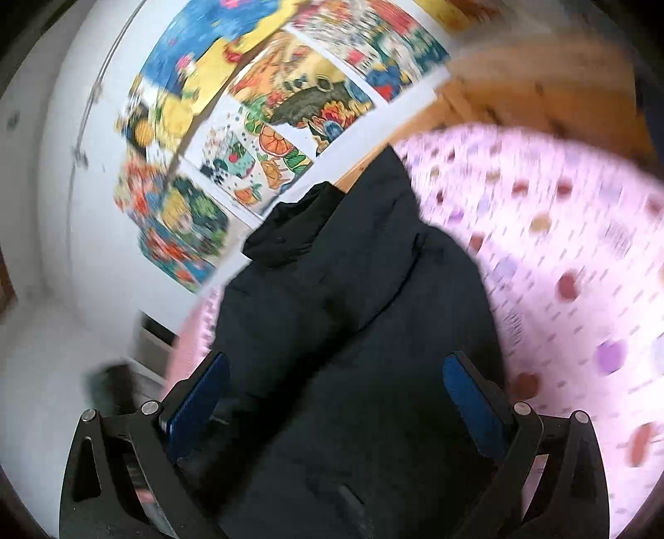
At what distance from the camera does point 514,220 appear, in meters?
~0.156 m.
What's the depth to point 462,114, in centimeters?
~48.2 cm.
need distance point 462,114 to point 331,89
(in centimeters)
~35.0 cm.
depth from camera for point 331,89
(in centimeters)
~55.1 cm.
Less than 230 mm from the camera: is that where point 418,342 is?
Yes.
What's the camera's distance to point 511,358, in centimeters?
~11.2 cm.
